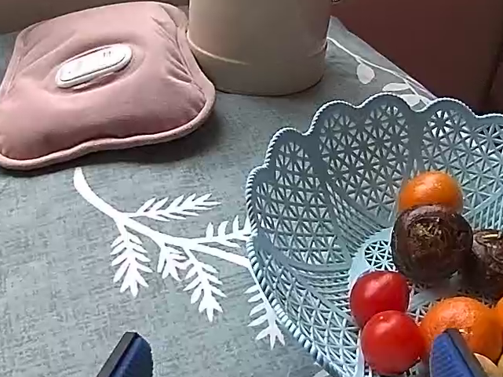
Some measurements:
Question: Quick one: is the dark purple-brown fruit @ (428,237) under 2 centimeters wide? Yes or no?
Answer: No

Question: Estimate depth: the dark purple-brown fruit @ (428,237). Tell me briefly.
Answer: About 23.2 centimeters from the camera.

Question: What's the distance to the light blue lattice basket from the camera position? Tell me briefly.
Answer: 27.1 centimeters.

